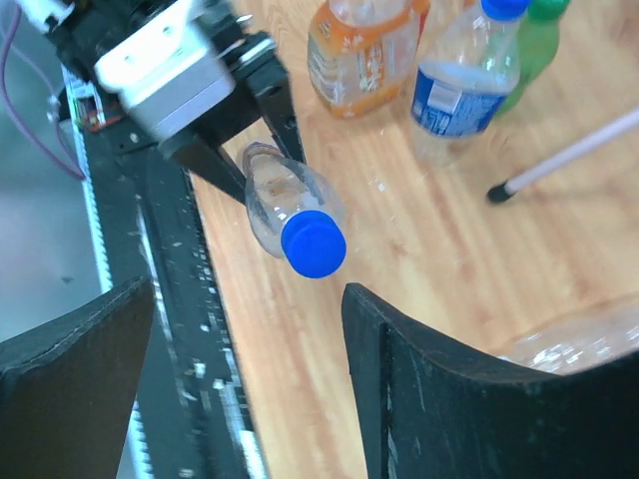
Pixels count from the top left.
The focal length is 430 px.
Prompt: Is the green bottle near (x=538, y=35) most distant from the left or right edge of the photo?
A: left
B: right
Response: A

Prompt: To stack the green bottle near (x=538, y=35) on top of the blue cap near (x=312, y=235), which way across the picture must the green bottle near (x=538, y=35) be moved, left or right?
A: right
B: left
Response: B

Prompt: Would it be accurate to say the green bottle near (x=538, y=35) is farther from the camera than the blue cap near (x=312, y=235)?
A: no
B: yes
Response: B

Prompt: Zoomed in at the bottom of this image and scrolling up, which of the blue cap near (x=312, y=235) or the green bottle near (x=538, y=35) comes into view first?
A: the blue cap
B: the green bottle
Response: A

